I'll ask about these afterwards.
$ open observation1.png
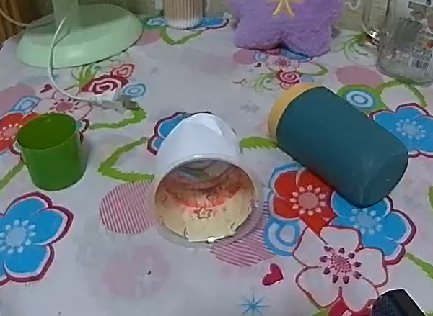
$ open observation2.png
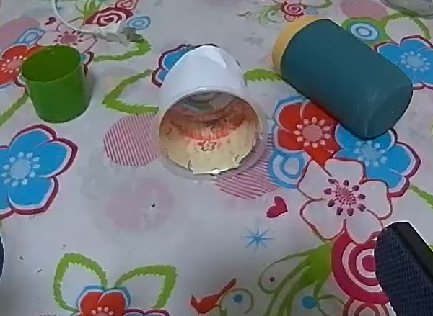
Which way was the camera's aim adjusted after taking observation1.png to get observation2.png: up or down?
down
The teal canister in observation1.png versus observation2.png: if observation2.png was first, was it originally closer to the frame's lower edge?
no
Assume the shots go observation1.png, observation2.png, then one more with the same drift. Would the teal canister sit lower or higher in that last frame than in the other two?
higher
